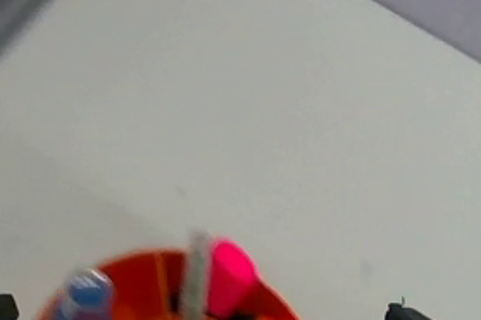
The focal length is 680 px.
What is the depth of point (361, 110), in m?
0.546
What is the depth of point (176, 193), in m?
0.462
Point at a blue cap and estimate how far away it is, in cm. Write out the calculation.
Position in the image: (81, 319)
Opposite edges: (57, 304), (109, 317)
Span in the image = √((109 − 57)² + (317 − 304)²) = 54 px
Actual span ≈ 2.1 cm
Depth = focal length × actual span / span in the image = 680 × 2.1 / 54 = 26.4 cm
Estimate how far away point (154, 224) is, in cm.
44.6
